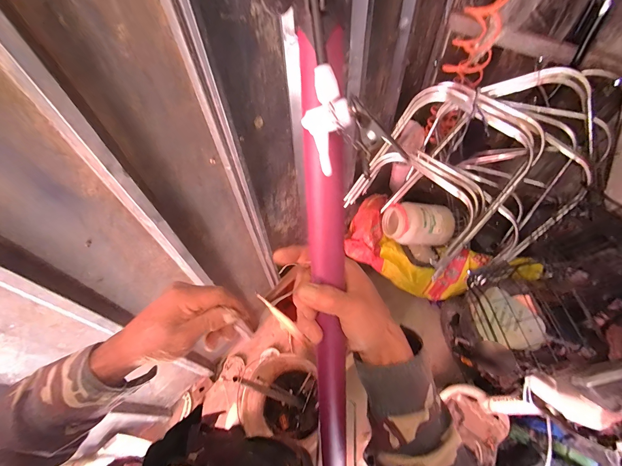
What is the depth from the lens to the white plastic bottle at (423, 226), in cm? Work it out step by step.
Edges: (381, 221), (455, 228)
True size across the line of sight ≈ 30.8 cm
Size in pixels = √((455 − 381)² + (228 − 221)²) = 74 px
Focal length ≈ 290 px
Depth = focal length × true size ÷ size in pixels = 290 × 30.8 ÷ 74 = 120.7 cm
